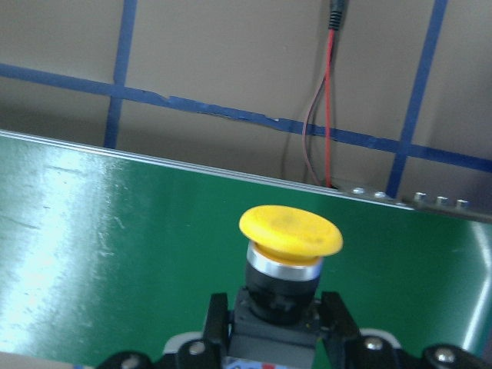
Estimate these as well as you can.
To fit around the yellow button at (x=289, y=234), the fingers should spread 42mm.
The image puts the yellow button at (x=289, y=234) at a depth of 140mm.
